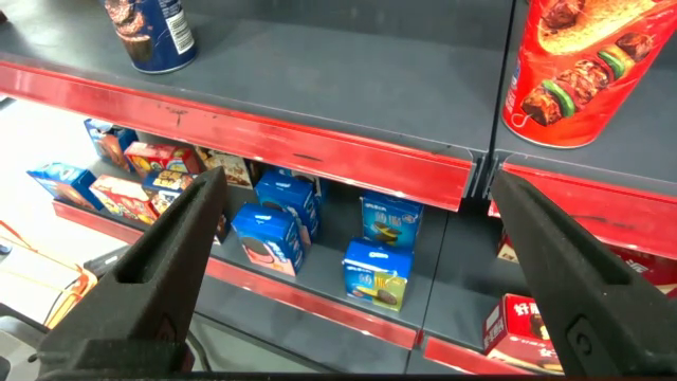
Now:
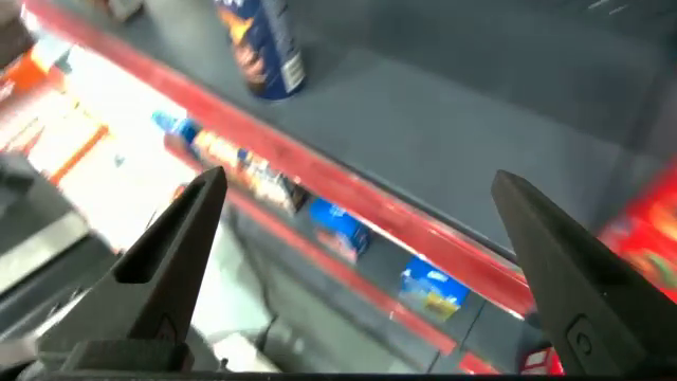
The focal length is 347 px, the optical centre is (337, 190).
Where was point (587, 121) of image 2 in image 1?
[468, 38]
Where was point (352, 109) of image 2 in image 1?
[251, 64]
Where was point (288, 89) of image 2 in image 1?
[178, 49]
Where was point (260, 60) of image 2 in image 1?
[139, 15]
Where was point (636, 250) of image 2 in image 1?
[535, 87]
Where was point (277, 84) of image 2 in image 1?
[165, 41]
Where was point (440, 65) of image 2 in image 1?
[331, 22]
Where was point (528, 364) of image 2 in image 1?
[488, 325]
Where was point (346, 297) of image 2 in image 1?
[296, 338]
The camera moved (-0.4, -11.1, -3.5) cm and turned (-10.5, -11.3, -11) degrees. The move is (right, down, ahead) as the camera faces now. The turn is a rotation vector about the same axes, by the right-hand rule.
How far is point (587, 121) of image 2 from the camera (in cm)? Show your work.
Same point in image 1: (468, 38)
Lens distortion: small
With the camera's turn undone = (468, 38) rotated by (10.5, 11.3, 11) degrees = (615, -27)
Disparity in y = -27 - 121 = -148 px
Pixels from centre = -27 - 190 = -217 px
Depth = (focal length * move down - pixels from centre * move ahead) / disparity = (347 * (-11.1) - (-217) * (-3.5)) / (-148) = (-3851.7 - 759.5) / (-148) = -4611.2 / (-148) = 31.2 cm
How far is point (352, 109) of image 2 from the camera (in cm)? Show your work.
Same point in image 1: (251, 64)
Lens distortion: small
With the camera's turn undone = (251, 64) rotated by (10.5, 11.3, 11) degrees = (350, -19)
Disparity in y = -19 - 109 = -128 px
Pixels from centre = -19 - 190 = -209 px
Depth = (focal length * move down - pixels from centre * move ahead) / disparity = (347 * (-11.1) - (-209) * (-3.5)) / (-128) = (-3851.7 - 731.5) / (-128) = -4583.2 / (-128) = 35.8 cm
